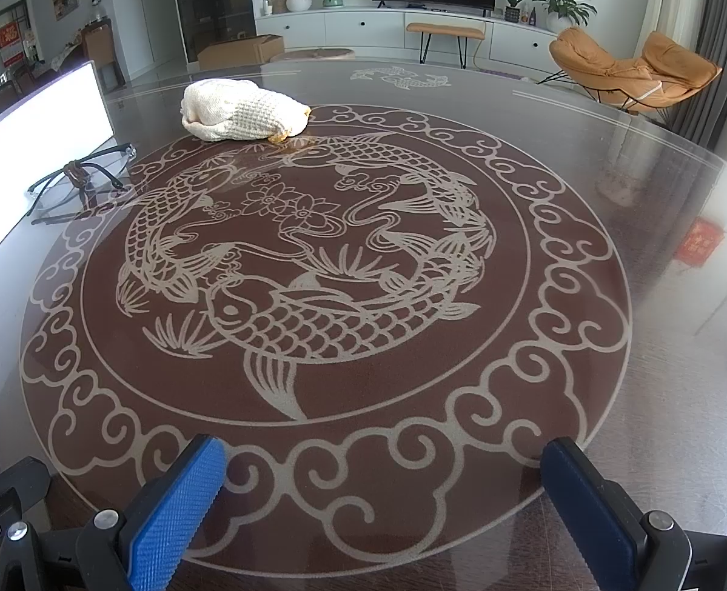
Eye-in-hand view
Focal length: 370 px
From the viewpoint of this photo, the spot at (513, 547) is 9cm away.
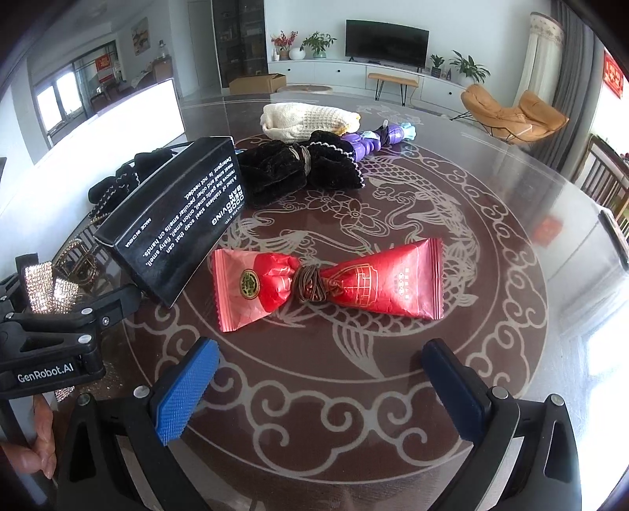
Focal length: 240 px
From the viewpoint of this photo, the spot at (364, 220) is 17cm away.
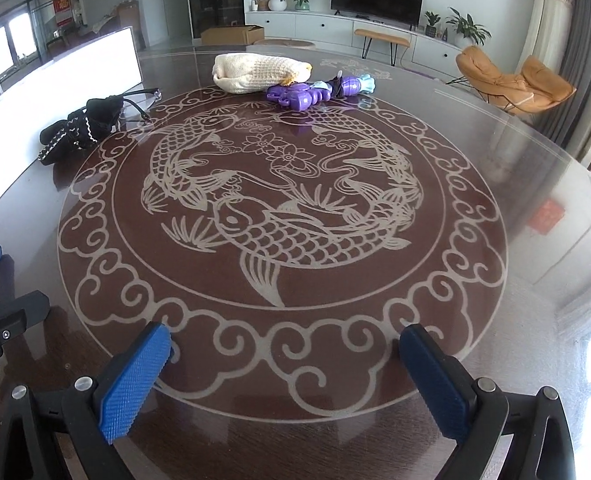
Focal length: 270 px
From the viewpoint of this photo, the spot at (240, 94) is 26cm away.
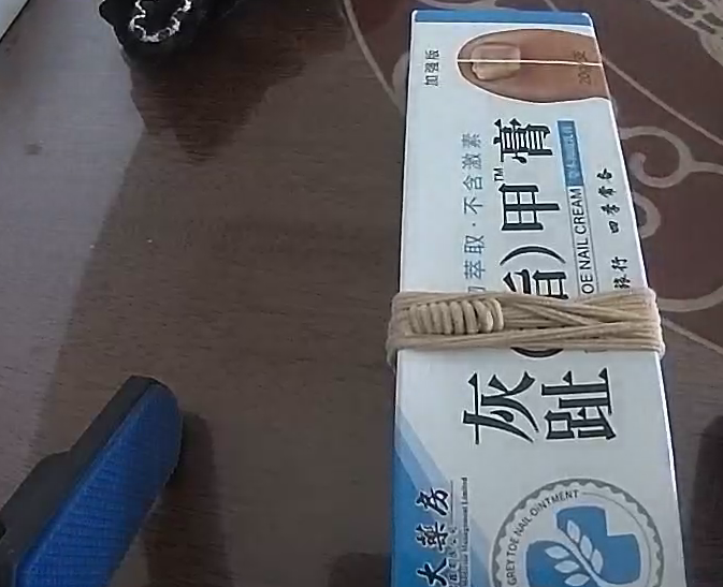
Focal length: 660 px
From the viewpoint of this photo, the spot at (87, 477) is 9cm away.
